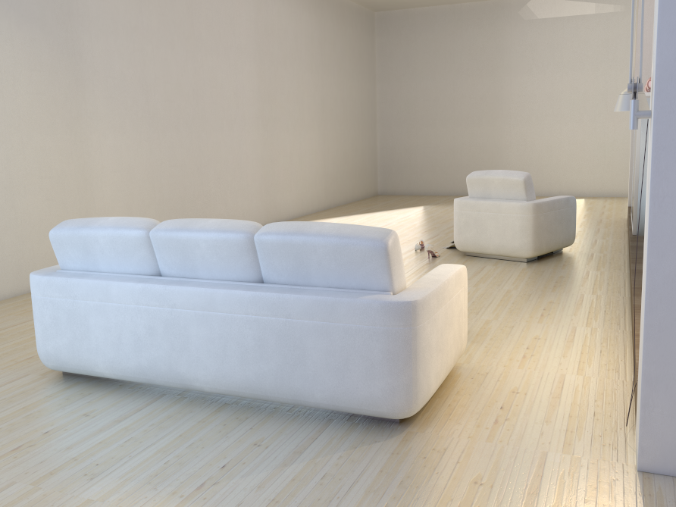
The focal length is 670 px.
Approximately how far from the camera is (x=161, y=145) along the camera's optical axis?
7176mm

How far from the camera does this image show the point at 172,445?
2.77 m

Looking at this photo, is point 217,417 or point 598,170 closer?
point 217,417

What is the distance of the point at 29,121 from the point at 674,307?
511 cm

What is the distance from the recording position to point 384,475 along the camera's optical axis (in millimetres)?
2481

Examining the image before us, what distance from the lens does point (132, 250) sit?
3305 mm

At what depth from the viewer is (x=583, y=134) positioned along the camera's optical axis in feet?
39.3

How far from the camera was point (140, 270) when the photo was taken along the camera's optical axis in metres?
3.35

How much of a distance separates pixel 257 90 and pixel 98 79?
3.02m

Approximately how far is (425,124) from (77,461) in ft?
36.9

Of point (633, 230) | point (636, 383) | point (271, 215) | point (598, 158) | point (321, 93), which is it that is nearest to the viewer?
point (636, 383)

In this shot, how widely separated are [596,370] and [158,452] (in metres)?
2.21

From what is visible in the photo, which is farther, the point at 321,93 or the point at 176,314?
the point at 321,93

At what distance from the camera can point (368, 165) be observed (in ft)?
42.9

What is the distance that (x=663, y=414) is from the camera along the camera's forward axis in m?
2.39

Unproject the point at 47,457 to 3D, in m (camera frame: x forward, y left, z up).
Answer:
(2.70, 1.16, -0.81)

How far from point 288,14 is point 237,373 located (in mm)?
7789

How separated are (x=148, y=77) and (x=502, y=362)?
498 centimetres

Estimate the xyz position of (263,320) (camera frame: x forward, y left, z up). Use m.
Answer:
(2.97, 0.33, -0.30)

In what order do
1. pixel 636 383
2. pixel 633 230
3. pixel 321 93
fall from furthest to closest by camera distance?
1. pixel 321 93
2. pixel 633 230
3. pixel 636 383

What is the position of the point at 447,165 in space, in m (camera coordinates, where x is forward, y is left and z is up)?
(13.03, -2.13, 1.71)

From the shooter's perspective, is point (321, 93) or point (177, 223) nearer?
point (177, 223)

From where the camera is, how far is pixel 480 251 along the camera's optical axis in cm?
655
